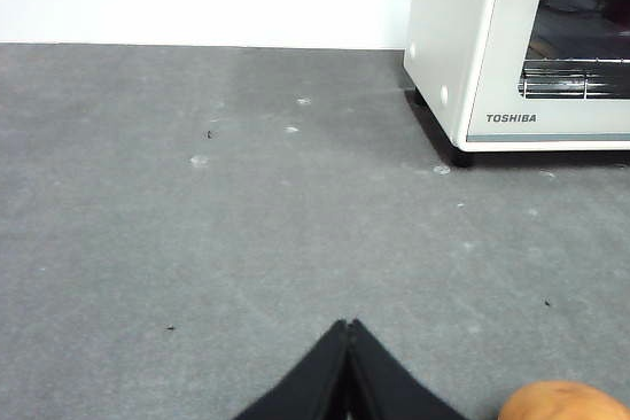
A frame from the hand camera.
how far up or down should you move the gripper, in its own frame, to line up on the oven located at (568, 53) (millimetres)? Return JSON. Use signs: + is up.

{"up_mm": 60}

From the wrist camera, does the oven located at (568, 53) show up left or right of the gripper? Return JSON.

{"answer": "right"}

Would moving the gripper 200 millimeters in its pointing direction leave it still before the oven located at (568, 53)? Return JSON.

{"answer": true}

